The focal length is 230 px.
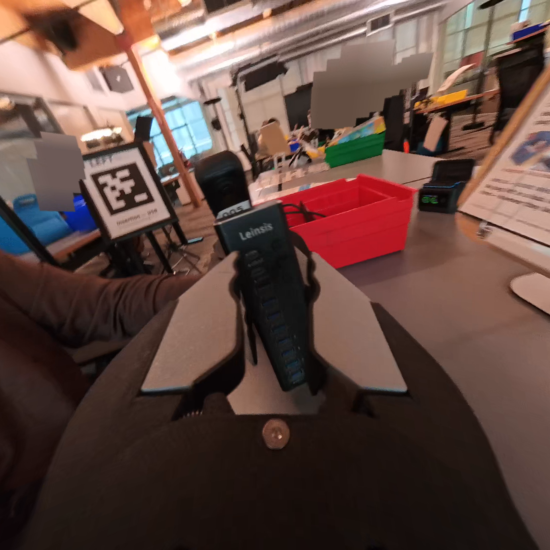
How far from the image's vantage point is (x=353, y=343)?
7.6 centimetres

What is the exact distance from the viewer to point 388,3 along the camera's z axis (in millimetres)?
4618

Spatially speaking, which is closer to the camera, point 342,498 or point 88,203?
point 342,498

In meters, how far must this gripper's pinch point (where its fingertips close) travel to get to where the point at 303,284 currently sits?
0.045

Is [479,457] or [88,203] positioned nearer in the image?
[479,457]

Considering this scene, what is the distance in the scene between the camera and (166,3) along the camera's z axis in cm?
336.3

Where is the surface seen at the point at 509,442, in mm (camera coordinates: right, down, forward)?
(168, 121, 166)

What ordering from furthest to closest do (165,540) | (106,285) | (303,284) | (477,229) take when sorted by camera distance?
1. (106,285)
2. (477,229)
3. (303,284)
4. (165,540)

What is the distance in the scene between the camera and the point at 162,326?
81mm

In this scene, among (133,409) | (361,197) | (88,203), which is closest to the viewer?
(133,409)

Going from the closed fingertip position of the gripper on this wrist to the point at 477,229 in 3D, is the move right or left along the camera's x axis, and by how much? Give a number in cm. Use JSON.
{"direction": "right", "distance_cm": 22.3}

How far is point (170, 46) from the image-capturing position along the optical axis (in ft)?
12.102

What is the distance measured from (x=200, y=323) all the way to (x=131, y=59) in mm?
5783

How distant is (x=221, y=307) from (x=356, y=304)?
0.053 m

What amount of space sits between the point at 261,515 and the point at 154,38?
224.76 inches

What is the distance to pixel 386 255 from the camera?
405 mm

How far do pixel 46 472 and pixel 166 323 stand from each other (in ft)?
1.209

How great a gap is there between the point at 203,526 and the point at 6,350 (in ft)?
1.382

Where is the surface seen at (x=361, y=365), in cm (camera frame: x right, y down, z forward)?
(2.6, 2.7, 6.9)

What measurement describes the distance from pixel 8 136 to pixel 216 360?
5.599 meters

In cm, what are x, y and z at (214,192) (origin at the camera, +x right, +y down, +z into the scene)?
(-5.8, -7.8, 22.0)

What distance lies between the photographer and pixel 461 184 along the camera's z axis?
1.485 feet

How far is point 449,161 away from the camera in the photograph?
1.556ft

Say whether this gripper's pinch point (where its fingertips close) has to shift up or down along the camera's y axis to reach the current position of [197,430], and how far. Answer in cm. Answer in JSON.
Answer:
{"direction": "down", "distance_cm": 4.8}

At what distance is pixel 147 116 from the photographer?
2.091m

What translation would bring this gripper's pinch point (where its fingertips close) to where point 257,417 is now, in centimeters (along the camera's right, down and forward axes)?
(-0.3, 4.7, -10.0)

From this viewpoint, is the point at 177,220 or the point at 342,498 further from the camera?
the point at 177,220
